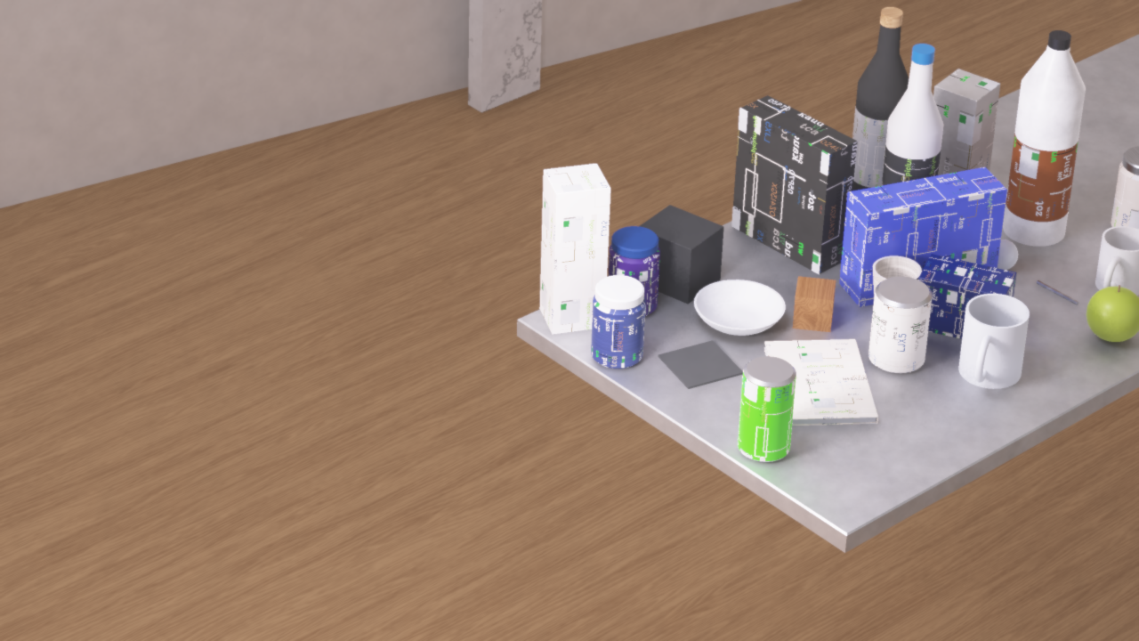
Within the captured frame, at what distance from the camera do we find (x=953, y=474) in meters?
3.710

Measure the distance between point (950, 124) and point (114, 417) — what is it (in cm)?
181.7

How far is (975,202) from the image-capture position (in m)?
3.999

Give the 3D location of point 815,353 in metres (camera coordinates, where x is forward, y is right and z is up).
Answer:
(3.907, 0.324, -0.044)

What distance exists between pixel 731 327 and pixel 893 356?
231 millimetres

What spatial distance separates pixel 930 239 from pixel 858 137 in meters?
0.248

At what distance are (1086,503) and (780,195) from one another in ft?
4.384

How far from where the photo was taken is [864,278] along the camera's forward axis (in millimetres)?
3998

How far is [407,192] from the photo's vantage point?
19.615 feet

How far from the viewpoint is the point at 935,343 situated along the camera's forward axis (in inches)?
155.72

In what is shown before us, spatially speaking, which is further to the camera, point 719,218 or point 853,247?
point 719,218

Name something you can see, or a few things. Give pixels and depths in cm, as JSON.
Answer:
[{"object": "block", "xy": [814, 304], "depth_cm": 394.9}, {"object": "mug", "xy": [993, 341], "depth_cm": 382.9}]

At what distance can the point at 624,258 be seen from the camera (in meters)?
3.934

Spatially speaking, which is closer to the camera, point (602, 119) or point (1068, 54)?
point (1068, 54)

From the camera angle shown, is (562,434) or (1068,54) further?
(562,434)

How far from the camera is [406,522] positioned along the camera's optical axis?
16.630ft

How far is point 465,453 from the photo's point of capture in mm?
5240

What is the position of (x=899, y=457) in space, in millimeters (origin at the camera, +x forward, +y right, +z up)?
(3737, 416, -172)
